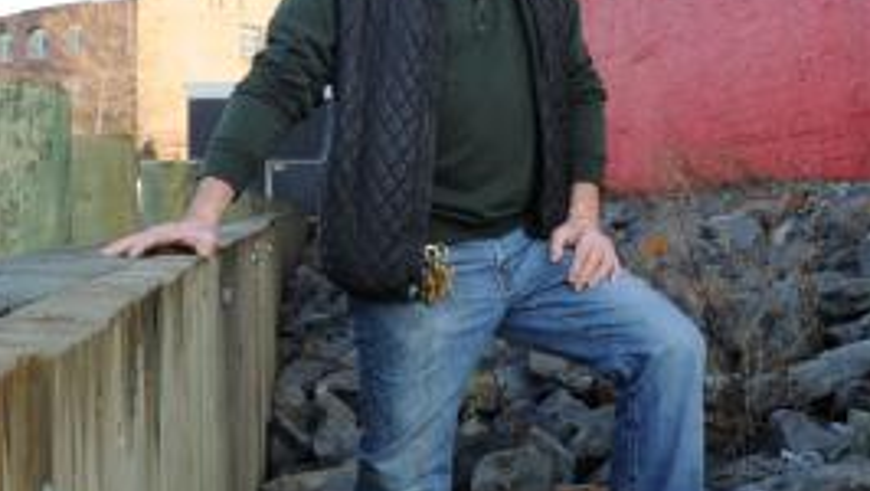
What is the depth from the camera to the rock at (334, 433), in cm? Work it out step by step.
Edge pixels: (330, 394), (330, 464)
Actual span across the line of sight ~ 26.7 cm
Apparent span = 464 - 394 = 70 px
Focal length ~ 1450 px
Distance = focal length * actual span / apparent span = 1450 * 26.7 / 70 = 553.1 cm
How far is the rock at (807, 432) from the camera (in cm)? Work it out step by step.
Edge pixels: (766, 426), (848, 443)
Actual span across the line of sight ~ 25.7 cm
Apparent span = sqrt((848 - 766)**2 + (443 - 426)**2) = 84 px
Distance = focal length * actual span / apparent span = 1450 * 25.7 / 84 = 443.6 cm
